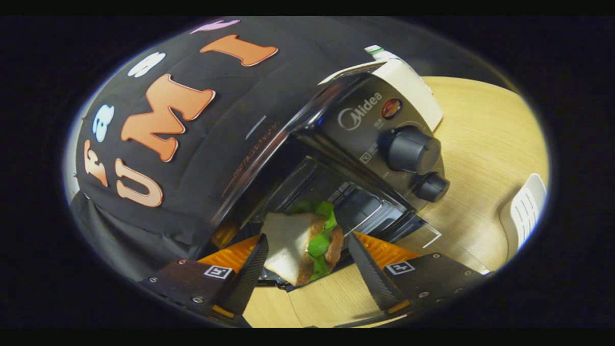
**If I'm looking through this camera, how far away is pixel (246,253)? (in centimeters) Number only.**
10.1

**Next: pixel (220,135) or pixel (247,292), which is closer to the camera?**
pixel (247,292)

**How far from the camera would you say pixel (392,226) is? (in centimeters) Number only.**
15.6

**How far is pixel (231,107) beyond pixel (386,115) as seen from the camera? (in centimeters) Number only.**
33.7

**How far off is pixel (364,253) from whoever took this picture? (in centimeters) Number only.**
9.9

